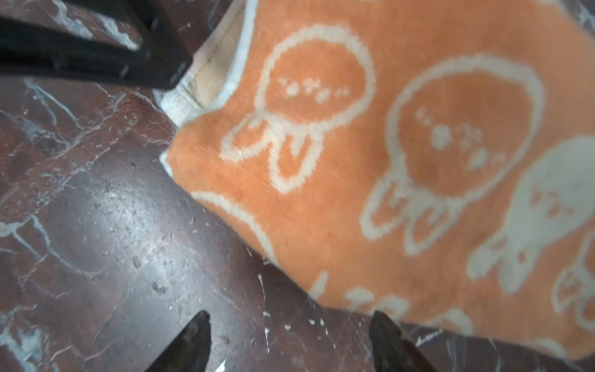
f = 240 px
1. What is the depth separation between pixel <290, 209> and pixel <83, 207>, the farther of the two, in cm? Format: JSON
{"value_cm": 3}
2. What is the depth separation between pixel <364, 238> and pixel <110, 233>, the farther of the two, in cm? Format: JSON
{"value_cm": 3}
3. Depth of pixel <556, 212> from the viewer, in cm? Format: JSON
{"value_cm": 10}
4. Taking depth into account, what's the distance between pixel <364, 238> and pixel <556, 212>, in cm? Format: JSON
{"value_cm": 9}
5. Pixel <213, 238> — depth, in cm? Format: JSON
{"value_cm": 13}
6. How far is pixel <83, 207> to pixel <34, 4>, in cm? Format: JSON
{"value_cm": 10}
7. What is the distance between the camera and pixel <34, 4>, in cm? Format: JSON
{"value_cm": 11}
